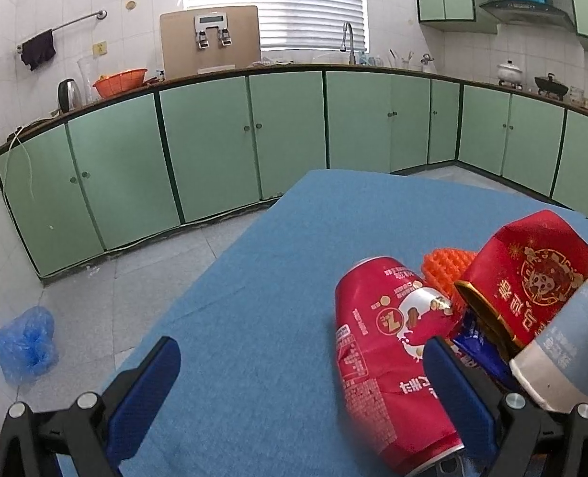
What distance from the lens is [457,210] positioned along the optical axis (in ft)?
1.239

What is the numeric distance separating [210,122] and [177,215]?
490 mm

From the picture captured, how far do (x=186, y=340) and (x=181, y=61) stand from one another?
5.084 ft

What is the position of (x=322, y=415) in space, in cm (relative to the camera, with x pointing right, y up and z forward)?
(1.7, -10.9, 15.8)

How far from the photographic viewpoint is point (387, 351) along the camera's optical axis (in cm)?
16.1

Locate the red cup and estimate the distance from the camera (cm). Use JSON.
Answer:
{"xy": [531, 280], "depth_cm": 13.2}

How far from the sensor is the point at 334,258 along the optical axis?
0.302 metres

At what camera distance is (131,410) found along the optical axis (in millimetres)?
65

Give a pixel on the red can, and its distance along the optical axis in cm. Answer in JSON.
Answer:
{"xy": [392, 366], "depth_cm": 15.1}

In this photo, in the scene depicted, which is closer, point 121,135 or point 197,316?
point 197,316

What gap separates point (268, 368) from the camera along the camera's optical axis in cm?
19.4

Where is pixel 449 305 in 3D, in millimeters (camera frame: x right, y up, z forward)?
(95, -40, 159)

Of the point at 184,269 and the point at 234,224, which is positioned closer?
the point at 184,269

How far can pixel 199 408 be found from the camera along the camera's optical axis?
0.166m

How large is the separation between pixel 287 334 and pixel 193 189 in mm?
1321

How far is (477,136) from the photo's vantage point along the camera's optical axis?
1.995 metres

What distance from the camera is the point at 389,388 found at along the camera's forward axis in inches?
5.43

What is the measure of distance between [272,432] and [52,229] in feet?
4.948

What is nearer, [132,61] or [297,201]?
[297,201]
